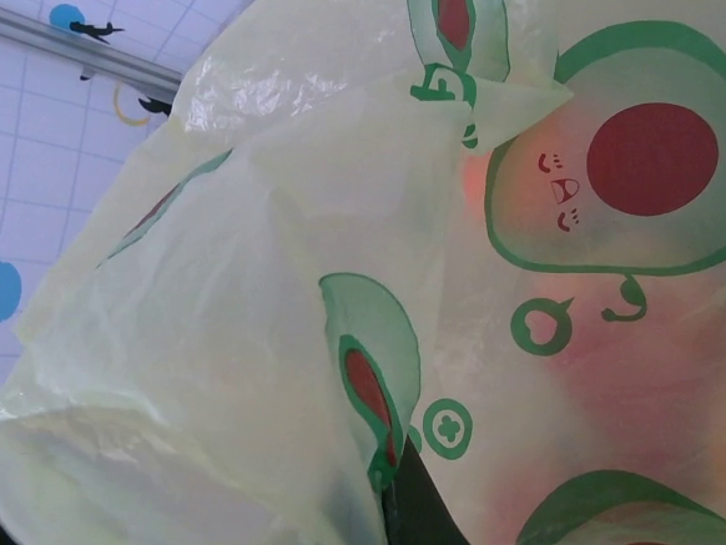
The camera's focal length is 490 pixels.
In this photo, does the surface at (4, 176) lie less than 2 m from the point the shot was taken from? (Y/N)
Y
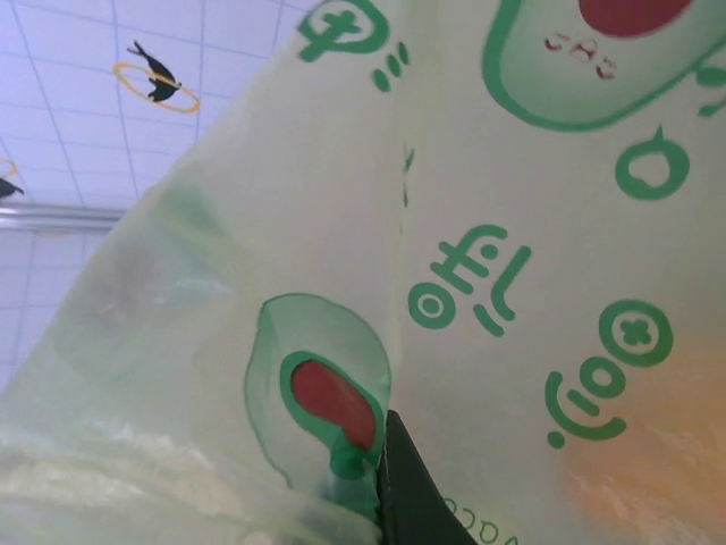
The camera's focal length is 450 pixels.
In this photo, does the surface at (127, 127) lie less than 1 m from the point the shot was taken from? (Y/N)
Y
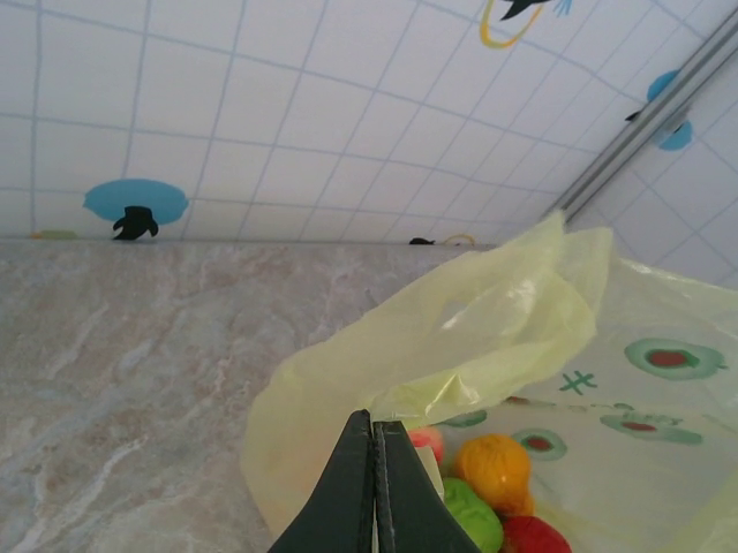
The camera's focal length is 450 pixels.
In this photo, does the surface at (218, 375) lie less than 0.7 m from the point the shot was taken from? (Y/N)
Y
